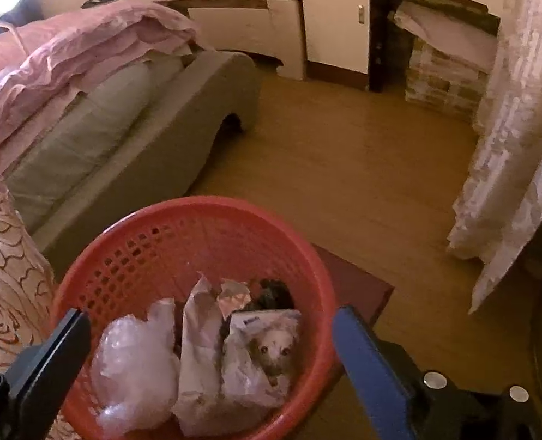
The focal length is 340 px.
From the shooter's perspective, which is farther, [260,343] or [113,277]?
[113,277]

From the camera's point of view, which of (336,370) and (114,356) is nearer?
(114,356)

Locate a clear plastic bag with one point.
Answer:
[134,367]

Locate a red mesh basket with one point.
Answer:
(193, 206)

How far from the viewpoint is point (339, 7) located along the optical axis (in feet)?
3.543

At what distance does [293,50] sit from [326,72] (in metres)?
0.172

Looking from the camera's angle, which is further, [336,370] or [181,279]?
[336,370]

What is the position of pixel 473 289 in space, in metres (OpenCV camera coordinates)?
(0.520, 0.168, 0.727)

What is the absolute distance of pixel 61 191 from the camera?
68.5 centimetres

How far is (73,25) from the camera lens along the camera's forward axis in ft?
2.186

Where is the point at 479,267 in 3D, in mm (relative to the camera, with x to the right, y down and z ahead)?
(561, 121, 764)

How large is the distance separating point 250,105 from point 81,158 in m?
0.631

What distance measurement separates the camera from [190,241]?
282 mm

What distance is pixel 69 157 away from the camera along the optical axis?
2.228ft

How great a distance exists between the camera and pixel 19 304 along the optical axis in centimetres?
20.3

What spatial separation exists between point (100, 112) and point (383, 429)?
2.772ft

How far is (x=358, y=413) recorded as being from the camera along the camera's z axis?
22.10 inches

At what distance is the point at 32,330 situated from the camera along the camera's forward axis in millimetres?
196

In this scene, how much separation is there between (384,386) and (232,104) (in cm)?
107.1

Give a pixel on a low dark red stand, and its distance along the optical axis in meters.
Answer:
[361, 288], 0.404 meters
